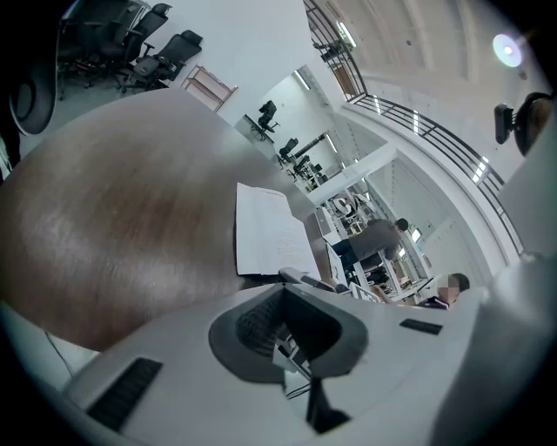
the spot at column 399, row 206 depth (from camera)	3.34 m
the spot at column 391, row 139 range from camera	1.82 m
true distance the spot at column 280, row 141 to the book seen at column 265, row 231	5.22 m
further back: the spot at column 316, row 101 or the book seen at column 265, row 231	The spot at column 316, row 101
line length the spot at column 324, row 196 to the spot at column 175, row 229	2.49 m
